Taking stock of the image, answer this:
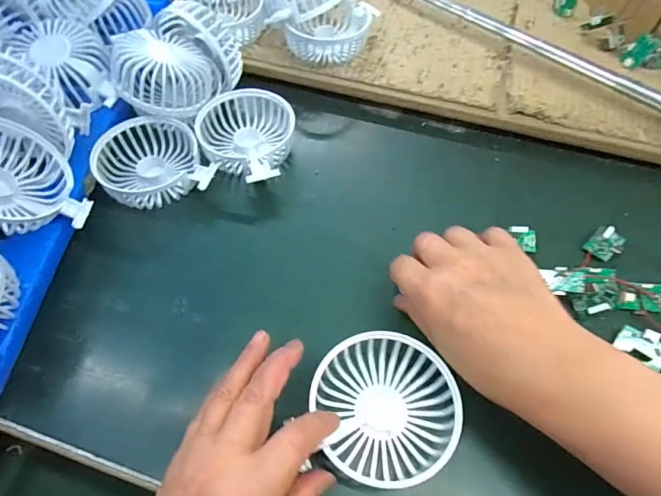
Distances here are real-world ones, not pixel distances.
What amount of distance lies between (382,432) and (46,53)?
42.3 cm

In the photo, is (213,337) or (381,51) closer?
(213,337)

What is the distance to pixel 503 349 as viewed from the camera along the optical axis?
220 millimetres

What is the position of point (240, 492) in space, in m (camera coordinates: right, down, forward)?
(-0.044, 0.119, 0.186)

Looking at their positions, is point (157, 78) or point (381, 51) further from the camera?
point (381, 51)

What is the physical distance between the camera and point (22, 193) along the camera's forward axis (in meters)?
0.301

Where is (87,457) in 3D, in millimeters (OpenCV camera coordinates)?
(-158, 136, 246)

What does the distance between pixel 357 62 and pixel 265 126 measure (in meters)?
0.124

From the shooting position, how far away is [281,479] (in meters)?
0.194

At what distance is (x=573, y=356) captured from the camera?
0.210m

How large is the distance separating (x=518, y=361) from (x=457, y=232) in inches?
3.58

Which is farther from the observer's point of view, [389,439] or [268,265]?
[268,265]

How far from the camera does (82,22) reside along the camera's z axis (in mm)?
373

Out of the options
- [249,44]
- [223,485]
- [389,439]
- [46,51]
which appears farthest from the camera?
[249,44]

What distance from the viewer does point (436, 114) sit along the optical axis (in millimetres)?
410

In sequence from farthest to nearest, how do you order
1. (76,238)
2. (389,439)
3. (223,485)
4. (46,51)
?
(46,51)
(76,238)
(389,439)
(223,485)

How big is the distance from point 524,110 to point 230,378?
14.24 inches

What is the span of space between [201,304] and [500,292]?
0.747 feet

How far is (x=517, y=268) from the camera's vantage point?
23.8cm

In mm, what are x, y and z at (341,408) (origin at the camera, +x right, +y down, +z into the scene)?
(7, 109, 266)

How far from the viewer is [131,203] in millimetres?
340

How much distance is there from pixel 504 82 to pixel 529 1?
0.524ft

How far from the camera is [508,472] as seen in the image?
24.9cm
